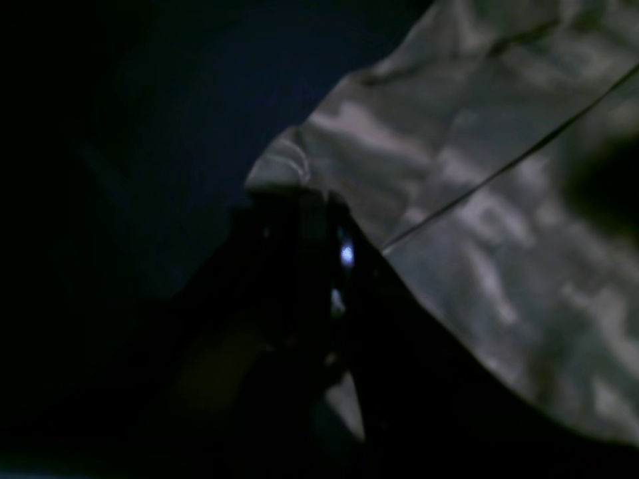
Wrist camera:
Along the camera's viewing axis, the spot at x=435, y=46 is 22.8 cm out.
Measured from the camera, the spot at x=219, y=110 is 25.5 cm away.
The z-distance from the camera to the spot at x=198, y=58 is 26.1 cm.
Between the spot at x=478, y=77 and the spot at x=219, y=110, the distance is 17.1 cm.
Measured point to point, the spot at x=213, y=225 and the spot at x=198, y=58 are 12.3 cm apart.
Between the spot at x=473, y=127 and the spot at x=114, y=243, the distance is 26.2 cm.
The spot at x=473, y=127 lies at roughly 22.1 cm from the camera.
